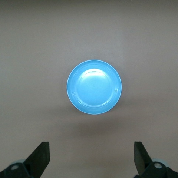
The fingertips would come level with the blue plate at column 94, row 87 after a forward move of 38 centimetres.
